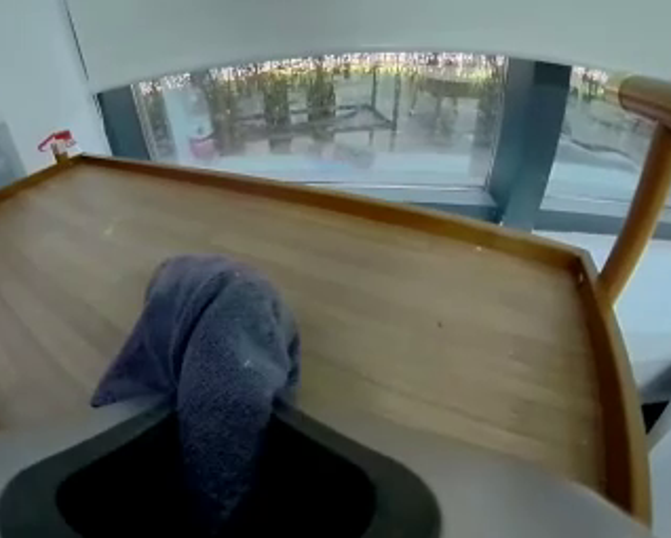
Is a rimmed board visible? True or false? true
